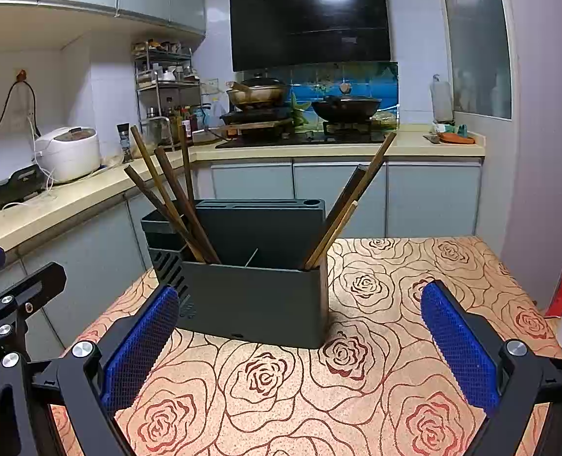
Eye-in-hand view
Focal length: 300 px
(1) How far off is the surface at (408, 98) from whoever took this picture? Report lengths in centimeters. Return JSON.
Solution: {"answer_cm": 141}
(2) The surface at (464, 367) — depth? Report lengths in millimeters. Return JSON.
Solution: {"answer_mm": 72}
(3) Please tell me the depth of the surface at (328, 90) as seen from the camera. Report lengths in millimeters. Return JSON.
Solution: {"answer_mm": 1515}
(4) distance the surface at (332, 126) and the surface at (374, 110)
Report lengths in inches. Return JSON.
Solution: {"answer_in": 9}
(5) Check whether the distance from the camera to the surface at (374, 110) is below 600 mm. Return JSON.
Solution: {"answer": false}
